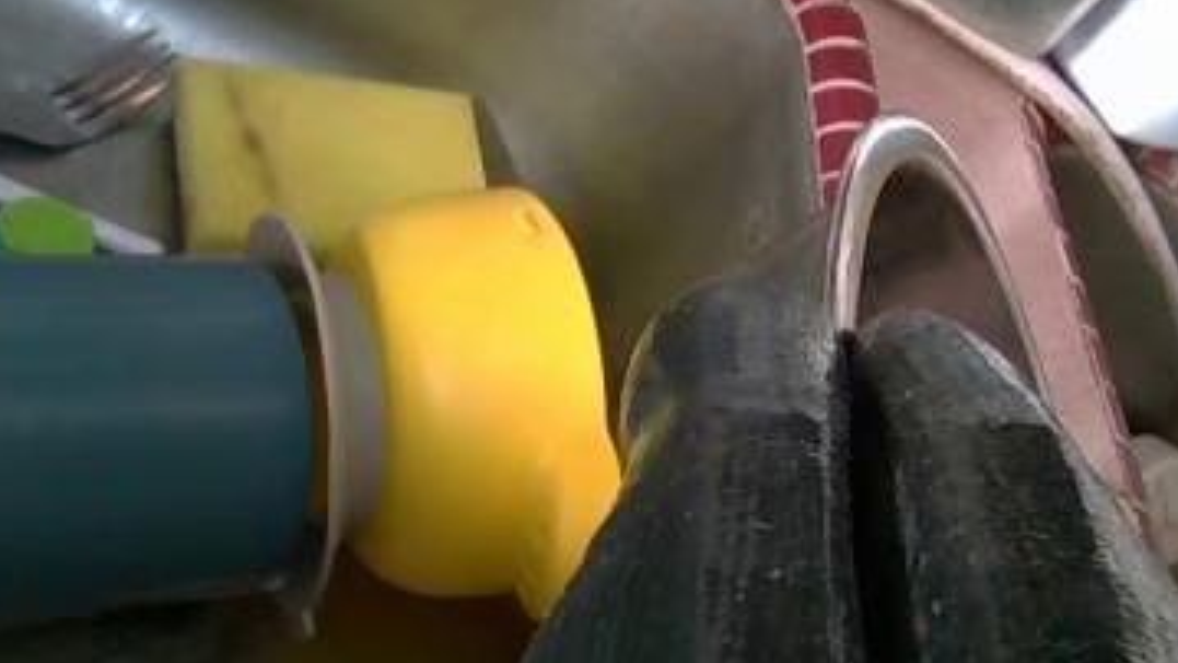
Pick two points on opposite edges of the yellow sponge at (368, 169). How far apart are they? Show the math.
Real size ≈ 9.2 cm
Opposite edges: (178, 153), (485, 179)
Apparent size = sqrt((485 - 178)^2 + (179 - 153)^2) = 308 px
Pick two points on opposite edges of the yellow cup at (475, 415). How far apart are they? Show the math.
Real size ≈ 9.9 cm
Opposite edges: (453, 192), (493, 597)
Apparent size = sqrt((493 - 453)^2 + (597 - 192)^2) = 407 px
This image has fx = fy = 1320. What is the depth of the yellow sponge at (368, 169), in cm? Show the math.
Depth = focal length * real size / apparent size = 1320 * 9.2 / 308 = 39.4 cm
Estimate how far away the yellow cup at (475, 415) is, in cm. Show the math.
Depth = focal length * real size / apparent size = 1320 * 9.9 / 407 = 32.1 cm
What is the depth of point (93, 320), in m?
0.27
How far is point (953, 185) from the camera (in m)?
0.16
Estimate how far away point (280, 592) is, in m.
0.31
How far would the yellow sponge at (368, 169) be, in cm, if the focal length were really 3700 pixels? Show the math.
Depth = focal length * real size / apparent size = 3700 * 9.2 / 308 = 110.5 cm
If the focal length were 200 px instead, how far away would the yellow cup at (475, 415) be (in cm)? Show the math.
Depth = focal length * real size / apparent size = 200 * 9.9 / 407 = 4.9 cm
